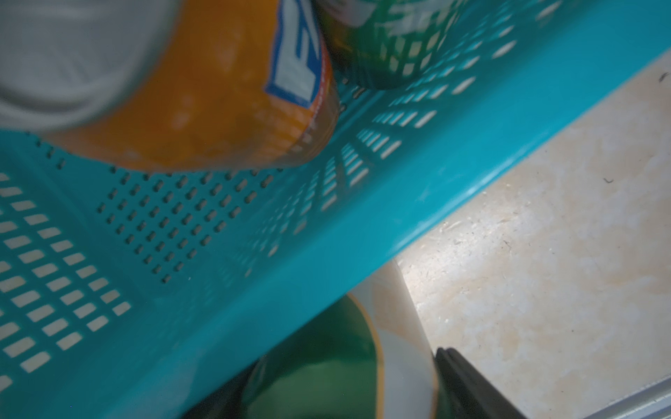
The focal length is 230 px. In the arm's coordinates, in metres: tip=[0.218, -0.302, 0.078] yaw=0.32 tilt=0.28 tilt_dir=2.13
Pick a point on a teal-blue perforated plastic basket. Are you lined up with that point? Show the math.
Teal-blue perforated plastic basket: at (159, 274)
Where the gripper would land: (350, 280)
Gap right in the image ≈ -0.138 m
Gap up in the image ≈ 0.001 m
Image right, in the arm's axes = (cos(yaw), sin(yaw)) = (cos(0.32), sin(0.32)) = (0.949, 0.315)
Image up, in the arm's axes = (-sin(yaw), cos(yaw)) = (-0.315, 0.949)
Move = gap right × image right + gap up × image up = -0.138 × (0.949, 0.315) + 0.001 × (-0.315, 0.949) = (-0.131, -0.043) m
Goal = tip + move = (0.218, -0.302) + (-0.131, -0.043) = (0.087, -0.345) m
Distance to move = √((-0.131)² + (-0.043)²) = 0.138 m
Lined up (within 0.02 m)? 0.138 ≥ 0.02, so no
